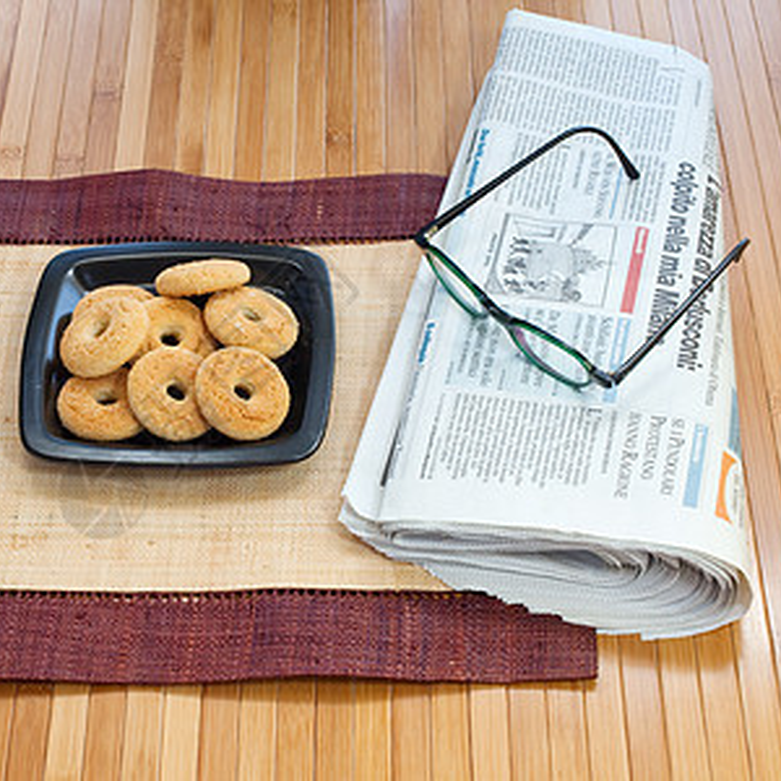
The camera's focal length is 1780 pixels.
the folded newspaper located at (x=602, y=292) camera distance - 92 cm
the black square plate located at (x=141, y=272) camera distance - 94 cm
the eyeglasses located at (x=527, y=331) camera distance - 91 cm
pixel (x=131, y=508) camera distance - 89 cm
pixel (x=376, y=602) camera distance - 87 cm
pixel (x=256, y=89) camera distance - 107 cm
